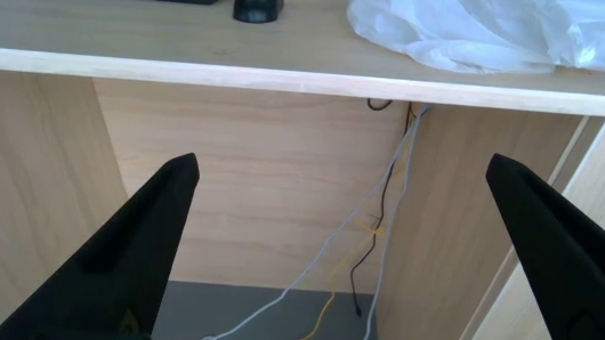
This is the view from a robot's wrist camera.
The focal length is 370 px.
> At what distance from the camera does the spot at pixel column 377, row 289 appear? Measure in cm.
114.2 centimetres
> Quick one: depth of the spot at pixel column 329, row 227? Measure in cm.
104.9 centimetres
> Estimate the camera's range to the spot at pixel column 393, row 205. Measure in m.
0.948 metres
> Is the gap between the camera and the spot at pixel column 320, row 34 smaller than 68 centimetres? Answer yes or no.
yes
